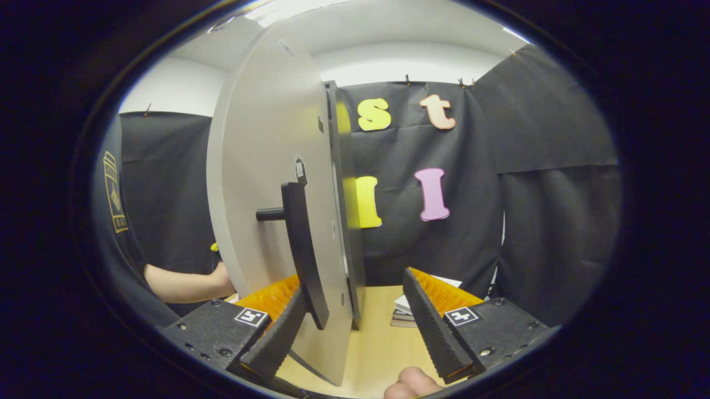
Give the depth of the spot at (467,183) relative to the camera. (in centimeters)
I'd say 87.4 cm.
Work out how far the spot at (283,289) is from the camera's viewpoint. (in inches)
It's 4.0 in away.
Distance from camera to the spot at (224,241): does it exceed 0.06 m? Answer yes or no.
Yes
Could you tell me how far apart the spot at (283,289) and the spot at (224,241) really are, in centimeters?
About 5.4 cm, straight-line.
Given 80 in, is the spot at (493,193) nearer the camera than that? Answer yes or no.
Yes
